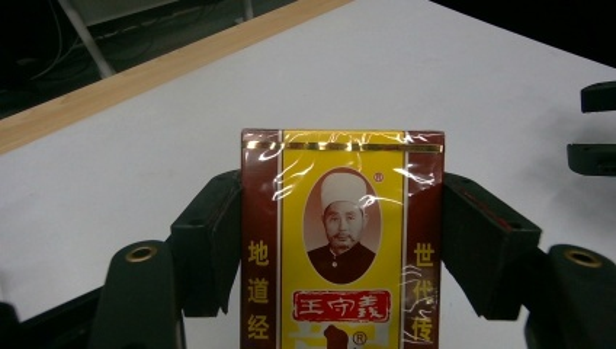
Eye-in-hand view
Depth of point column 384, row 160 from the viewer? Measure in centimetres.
Maybe 9 cm.

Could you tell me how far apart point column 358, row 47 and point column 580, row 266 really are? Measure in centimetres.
I get 35 cm.

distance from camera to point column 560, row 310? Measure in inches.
Around 2 in.

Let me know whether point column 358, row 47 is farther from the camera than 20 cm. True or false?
true

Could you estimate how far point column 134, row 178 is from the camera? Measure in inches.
I'd estimate 10 in.

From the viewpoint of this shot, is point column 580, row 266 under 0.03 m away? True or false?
false

